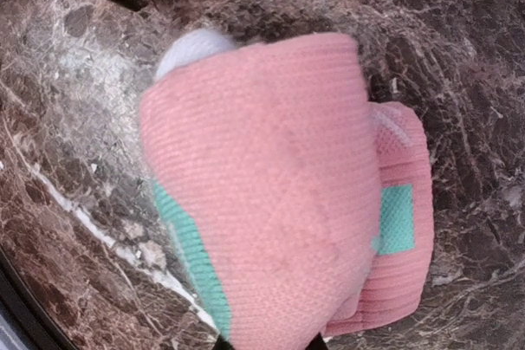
in-plane offset from the gripper axis to the bundled pink sock at [278, 168] = right by 0.1 cm; up by 6.8 cm
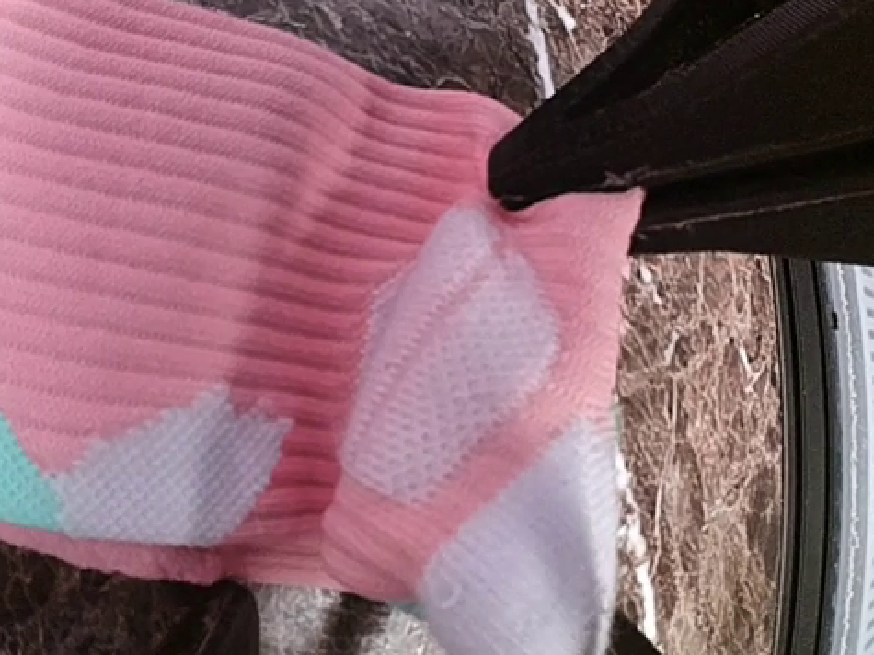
in-plane offset from the gripper axis to the pink sock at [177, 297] = left by 3.3 cm; up by 4.7 cm
